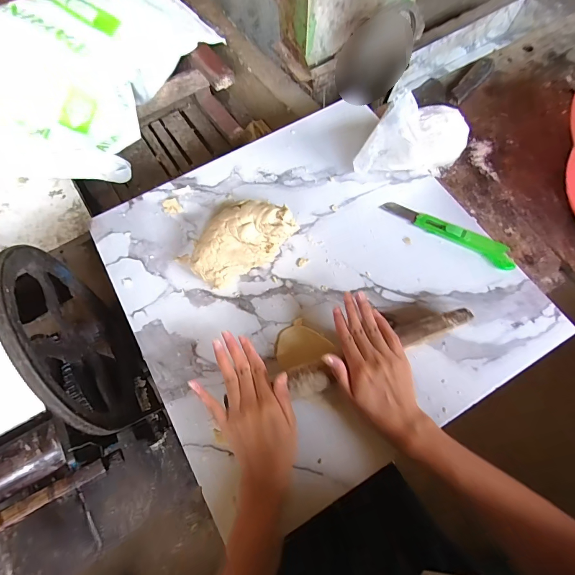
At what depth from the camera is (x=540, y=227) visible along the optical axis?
49.3 cm

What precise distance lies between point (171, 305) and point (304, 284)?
0.606 feet

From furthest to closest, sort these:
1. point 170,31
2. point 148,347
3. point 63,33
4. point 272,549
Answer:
point 170,31, point 63,33, point 148,347, point 272,549

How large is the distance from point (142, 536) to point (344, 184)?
1.201 metres

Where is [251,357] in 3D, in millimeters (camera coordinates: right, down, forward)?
(-41, 80, 383)

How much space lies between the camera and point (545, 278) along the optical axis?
1.584ft

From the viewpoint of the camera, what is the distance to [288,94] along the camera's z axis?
2.922 feet

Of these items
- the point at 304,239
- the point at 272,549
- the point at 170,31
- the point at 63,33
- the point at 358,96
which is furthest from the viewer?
the point at 358,96

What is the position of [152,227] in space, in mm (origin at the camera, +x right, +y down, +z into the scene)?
(-202, -89, 500)

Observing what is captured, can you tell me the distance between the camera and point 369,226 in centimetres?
49.0

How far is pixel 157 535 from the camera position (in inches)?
41.23

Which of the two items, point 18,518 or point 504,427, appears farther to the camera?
point 504,427

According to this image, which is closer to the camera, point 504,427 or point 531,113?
point 531,113

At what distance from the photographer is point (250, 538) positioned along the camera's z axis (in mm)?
340

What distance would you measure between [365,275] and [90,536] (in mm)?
618

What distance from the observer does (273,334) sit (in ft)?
1.441

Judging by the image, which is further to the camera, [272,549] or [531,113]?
[531,113]

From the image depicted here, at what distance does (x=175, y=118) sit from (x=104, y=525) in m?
1.091

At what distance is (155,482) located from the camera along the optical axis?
582 millimetres

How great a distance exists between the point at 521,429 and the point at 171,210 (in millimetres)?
1204

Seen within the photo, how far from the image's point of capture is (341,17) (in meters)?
0.795

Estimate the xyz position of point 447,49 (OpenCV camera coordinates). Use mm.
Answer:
(822, -1219, 1713)

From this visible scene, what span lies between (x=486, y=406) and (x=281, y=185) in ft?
3.539
